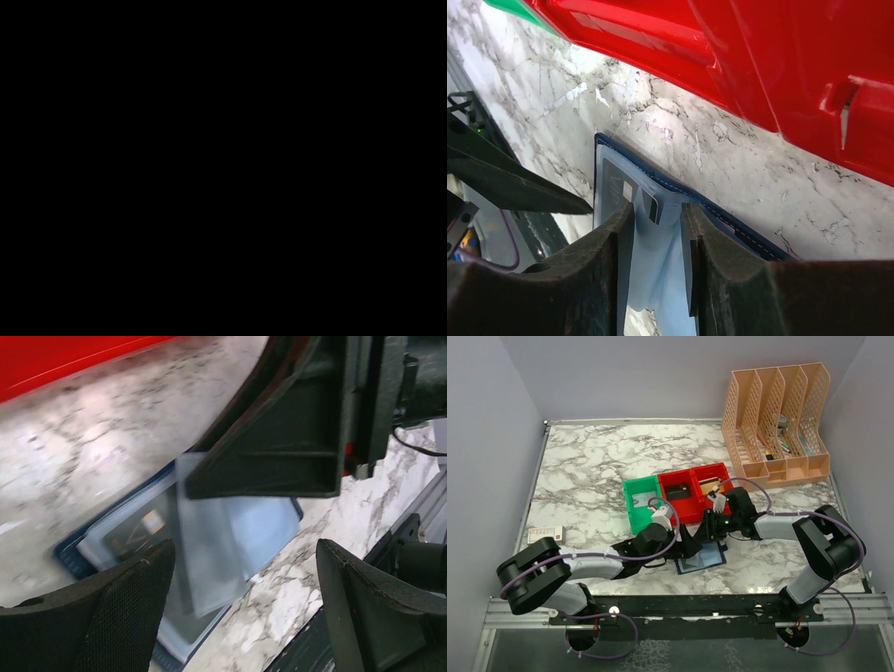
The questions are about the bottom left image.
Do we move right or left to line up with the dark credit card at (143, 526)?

left

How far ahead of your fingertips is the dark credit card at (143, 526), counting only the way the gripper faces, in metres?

approx. 0.017 metres

